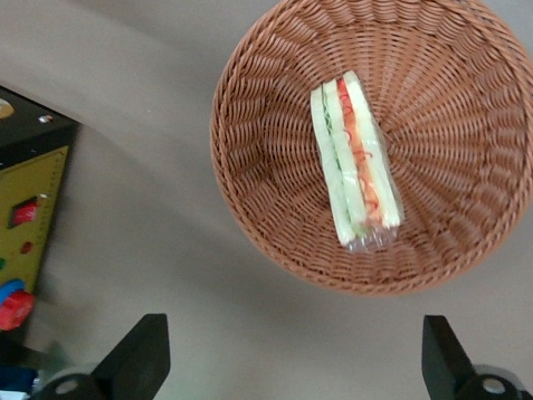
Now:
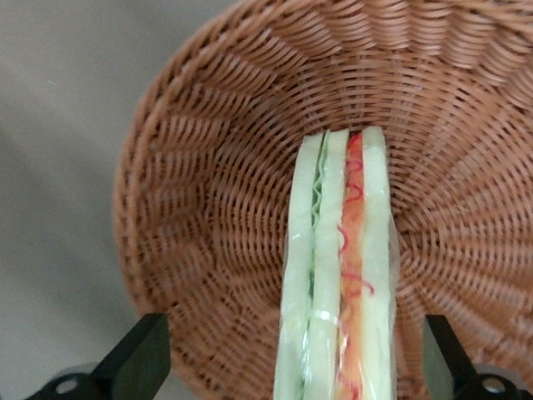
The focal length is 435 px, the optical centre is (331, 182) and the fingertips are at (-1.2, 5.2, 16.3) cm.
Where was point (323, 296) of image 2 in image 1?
[346, 166]
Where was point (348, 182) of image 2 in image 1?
[343, 106]
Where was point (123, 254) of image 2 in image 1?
[225, 193]
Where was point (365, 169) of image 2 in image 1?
[350, 95]
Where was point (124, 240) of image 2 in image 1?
[224, 185]
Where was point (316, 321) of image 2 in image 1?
[346, 179]
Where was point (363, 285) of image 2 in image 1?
[365, 154]
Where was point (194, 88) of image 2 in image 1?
[242, 81]
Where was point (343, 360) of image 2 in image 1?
[365, 192]
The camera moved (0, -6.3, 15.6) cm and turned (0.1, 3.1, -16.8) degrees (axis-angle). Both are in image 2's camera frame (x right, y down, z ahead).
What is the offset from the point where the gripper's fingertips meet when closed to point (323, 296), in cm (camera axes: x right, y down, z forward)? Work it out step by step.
Match in image 1: (346, 166)
Lens distortion: small
Without the rotation = (346, 166) rotated by (-0.1, -3.1, 16.8) degrees = (327, 168)
Disparity in y = 168 - 296 = -128 px
Pixels from centre = 168 - 182 = -14 px
Depth = (focal length * move down - pixels from centre * move ahead) / disparity = (435 * (-6.3) - (-14) * 15.6) / (-128) = (-2740.5 - (-218.4)) / (-128) = -2522.1 / (-128) = 19.7 cm
Right of the camera = (x - centre x) * depth / focal length = (323 - 331) * 19.7 / 435 = -0.4 cm
Down from the camera = (y - centre y) * depth / focal length = (296 - 182) * 19.7 / 435 = 5.2 cm
From the fingertips = (right, down, depth) - fingertips = (-0.4, 5.2, 19.7) - (-1.2, 5.2, 16.3) = (0.8, 0.0, 3.4) cm
Is that point where the fingertips would close? no
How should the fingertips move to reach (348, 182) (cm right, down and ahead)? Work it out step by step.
Match in image 1: (343, 106)
Lens distortion: small
Without the rotation = (343, 106) rotated by (-0.1, -3.1, 16.8) degrees = (341, 110)
Disparity in y = 110 - 182 = -72 px
Pixels from centre = 110 - 182 = -72 px
Depth = (focal length * move down - pixels from centre * move ahead) / disparity = (435 * (-6.3) - (-72) * 15.6) / (-72) = (-2740.5 - (-1123.2)) / (-72) = -1617.3 / (-72) = 22.5 cm
Right of the camera = (x - centre x) * depth / focal length = (348 - 331) * 22.5 / 435 = 0.9 cm
Down from the camera = (y - centre y) * depth / focal length = (182 - 182) * 22.5 / 435 = 0.0 cm
From the fingertips = (right, down, depth) - fingertips = (0.9, 0.0, 22.5) - (-1.2, 5.2, 16.3) = (2.1, -5.2, 6.2) cm
Is that point where the fingertips would close? no
